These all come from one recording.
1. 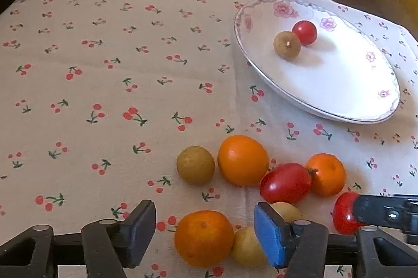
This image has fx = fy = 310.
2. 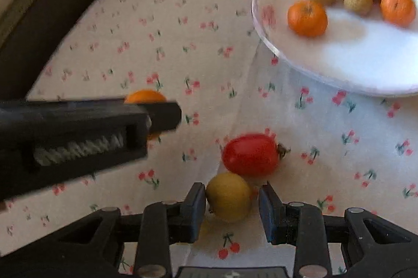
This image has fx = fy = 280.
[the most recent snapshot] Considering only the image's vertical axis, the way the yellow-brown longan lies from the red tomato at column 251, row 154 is down.
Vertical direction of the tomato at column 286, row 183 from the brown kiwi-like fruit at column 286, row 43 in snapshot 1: down
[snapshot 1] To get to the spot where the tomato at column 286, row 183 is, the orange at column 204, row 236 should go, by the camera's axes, 2.1 inches right, 0.9 inches up and 1.5 inches forward.
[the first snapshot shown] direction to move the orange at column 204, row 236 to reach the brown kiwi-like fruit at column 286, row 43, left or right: right
